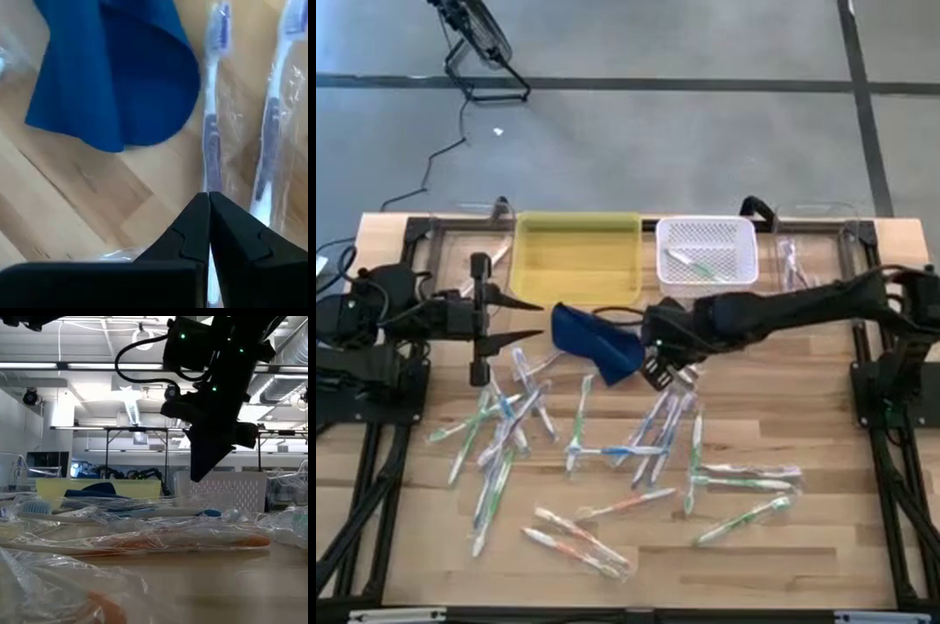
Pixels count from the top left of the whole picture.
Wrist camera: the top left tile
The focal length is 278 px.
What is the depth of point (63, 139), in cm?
17.5
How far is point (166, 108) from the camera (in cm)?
17.0
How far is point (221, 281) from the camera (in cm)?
8.2
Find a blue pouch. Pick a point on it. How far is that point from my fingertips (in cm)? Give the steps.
Where the fingertips would meet: pixel (213, 201), depth ≈ 10.9 cm
Blue pouch: pixel (112, 73), depth ≈ 16.5 cm
Ahead = object depth - fingertip depth = 16.5 - 10.9 = 5.6 cm
Right of the fingertips ≈ -5.4 cm
Down from the fingertips ≈ -6.7 cm
Total distance = sqrt(ahead^2 + right^2 + down^2) = sqrt(5.6^2 + (-5.4)^2 + (-6.7)^2) = 10.3 cm
